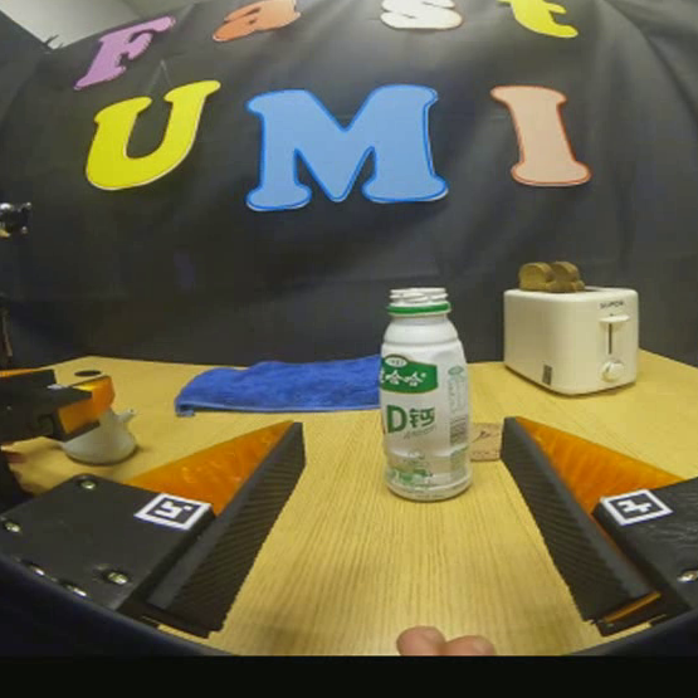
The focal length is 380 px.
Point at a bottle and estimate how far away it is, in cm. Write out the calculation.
Pixel: (424, 395)
Edges: (379, 397), (469, 392)
Apparent span = √((469 − 379)² + (397 − 392)²) = 90 px
Physical span ≈ 5.9 cm
Depth = focal length × physical span ÷ apparent span = 380 × 5.9 ÷ 90 = 24.9 cm
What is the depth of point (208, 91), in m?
0.603
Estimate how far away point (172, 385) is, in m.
0.546
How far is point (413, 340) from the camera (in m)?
0.234
